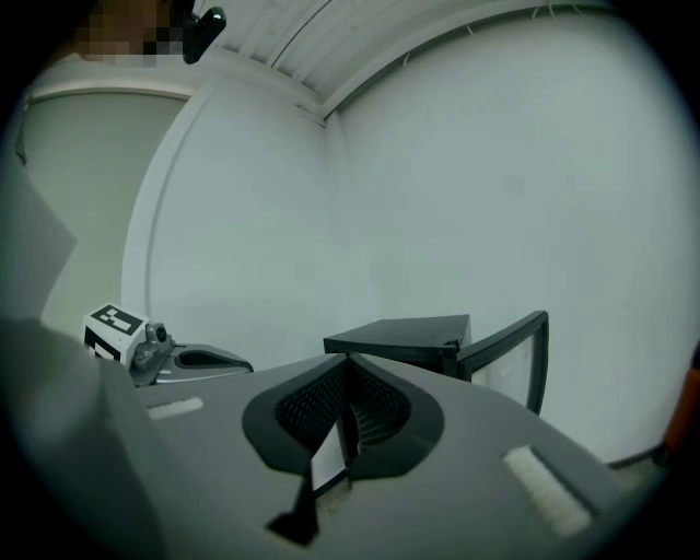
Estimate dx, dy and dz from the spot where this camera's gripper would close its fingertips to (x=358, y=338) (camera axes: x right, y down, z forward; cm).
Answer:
(2.8, 12.7, 36.1)

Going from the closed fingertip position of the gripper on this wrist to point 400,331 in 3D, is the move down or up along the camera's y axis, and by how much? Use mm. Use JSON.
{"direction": "down", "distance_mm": 115}

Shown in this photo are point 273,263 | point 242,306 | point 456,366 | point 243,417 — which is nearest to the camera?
point 243,417

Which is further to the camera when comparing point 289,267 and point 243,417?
point 289,267

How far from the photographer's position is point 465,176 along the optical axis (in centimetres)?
56.0

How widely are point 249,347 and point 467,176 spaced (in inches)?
44.60

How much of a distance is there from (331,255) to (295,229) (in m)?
0.25

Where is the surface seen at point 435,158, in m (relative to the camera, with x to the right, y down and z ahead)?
(0.406, -0.572, 0.639)

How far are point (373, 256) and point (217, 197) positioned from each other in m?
0.79

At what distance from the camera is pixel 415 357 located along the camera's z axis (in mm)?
319

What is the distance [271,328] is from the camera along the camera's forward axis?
632 millimetres

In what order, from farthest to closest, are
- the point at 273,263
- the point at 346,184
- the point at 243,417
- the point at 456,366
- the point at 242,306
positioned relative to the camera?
1. the point at 346,184
2. the point at 273,263
3. the point at 242,306
4. the point at 456,366
5. the point at 243,417

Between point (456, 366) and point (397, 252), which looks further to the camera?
point (397, 252)

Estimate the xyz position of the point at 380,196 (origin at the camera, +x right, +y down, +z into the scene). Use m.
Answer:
(0.159, -0.443, 0.842)

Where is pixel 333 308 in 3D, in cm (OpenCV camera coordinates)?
(-9.7, 17.0, 87.5)

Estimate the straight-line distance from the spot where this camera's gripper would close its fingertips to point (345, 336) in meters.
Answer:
0.43

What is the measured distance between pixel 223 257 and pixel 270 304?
10.55 inches

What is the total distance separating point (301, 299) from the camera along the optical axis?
2.482 ft

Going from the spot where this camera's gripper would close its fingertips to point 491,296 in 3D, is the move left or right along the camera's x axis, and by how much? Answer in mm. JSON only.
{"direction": "right", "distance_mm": 539}

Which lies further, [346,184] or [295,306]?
[346,184]

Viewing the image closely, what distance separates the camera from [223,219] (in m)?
0.56

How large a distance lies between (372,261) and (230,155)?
915mm

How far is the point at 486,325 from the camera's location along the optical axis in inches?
20.41

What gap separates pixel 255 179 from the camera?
681mm

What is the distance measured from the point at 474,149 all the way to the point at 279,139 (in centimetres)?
108.0

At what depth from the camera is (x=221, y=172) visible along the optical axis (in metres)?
0.56

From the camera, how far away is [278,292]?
68.5 cm
